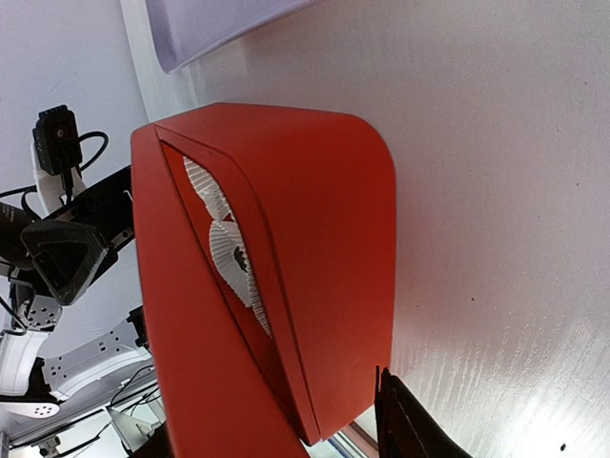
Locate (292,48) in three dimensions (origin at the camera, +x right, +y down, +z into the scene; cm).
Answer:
(-0.3, -7.9, 12.8)

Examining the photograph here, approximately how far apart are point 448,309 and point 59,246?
0.239 metres

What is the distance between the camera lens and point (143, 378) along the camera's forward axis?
70.7 centimetres

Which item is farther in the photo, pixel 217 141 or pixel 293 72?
pixel 293 72

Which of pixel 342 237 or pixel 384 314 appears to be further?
pixel 384 314

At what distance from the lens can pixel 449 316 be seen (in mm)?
116

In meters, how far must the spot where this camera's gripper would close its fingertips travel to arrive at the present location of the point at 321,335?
0.024

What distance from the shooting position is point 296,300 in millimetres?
98

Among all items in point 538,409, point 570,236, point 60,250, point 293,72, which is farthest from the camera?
point 60,250

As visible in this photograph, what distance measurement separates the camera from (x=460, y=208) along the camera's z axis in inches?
3.68

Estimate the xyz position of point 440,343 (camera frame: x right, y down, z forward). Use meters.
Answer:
(0.061, 0.049, 0.126)

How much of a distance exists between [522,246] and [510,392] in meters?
0.065

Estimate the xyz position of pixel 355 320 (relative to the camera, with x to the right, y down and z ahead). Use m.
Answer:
(0.022, 0.034, 0.120)

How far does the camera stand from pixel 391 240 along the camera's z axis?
0.122 metres

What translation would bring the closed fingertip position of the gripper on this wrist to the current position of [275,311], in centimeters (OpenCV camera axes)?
(-0.6, -2.8, 0.1)

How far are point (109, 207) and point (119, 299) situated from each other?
45.9 cm

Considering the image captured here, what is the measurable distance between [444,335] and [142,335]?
1.554ft

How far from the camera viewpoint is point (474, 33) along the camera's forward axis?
6.4 centimetres

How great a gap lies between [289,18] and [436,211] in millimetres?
99

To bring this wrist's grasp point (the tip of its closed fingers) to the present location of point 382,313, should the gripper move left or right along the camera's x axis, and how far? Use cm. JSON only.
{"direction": "right", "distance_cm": 3.6}

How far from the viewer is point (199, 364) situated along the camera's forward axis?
6.8cm

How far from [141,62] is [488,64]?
1.689ft

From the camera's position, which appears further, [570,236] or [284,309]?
[284,309]

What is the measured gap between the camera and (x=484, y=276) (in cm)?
9.4

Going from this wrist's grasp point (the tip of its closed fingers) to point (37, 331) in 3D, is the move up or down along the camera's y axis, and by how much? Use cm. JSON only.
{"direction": "down", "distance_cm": 6.9}

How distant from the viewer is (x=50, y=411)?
385 millimetres

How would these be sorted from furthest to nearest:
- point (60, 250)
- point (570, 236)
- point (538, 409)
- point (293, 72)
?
point (60, 250) > point (293, 72) > point (538, 409) > point (570, 236)
